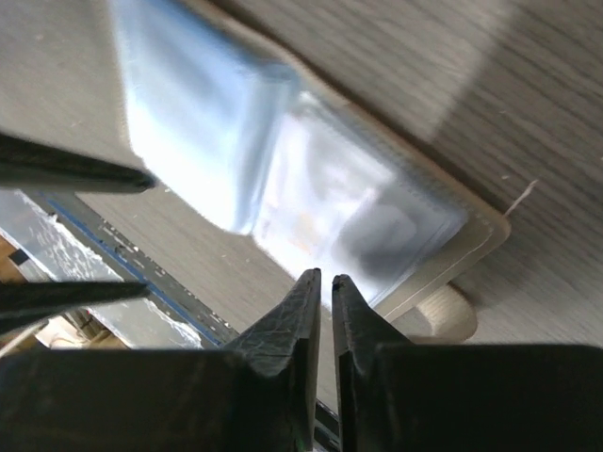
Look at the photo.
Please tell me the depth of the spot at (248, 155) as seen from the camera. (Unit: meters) I'd estimate 0.15 meters.
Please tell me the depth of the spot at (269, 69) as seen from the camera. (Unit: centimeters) Depth: 12 centimeters.
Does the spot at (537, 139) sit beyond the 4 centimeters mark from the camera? yes
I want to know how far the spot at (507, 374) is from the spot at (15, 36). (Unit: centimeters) Roughly 28 centimeters.
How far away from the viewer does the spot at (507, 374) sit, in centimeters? 3 centimeters, roughly.
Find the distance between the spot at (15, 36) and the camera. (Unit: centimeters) The depth is 23 centimeters.
